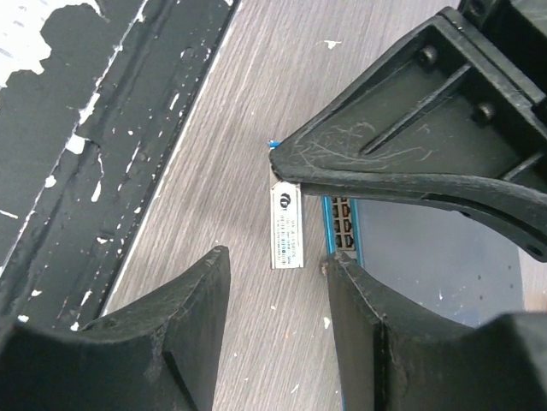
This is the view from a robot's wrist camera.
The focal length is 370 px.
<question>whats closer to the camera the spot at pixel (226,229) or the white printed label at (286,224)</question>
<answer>the white printed label at (286,224)</answer>
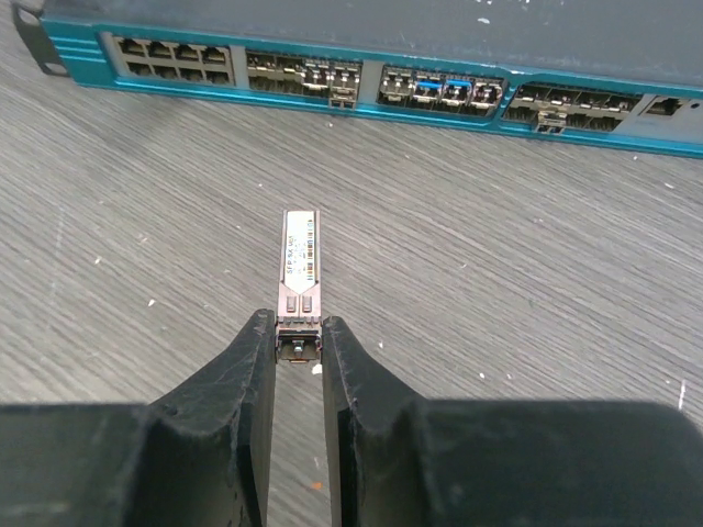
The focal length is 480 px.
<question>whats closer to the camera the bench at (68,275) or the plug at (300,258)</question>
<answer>the plug</answer>
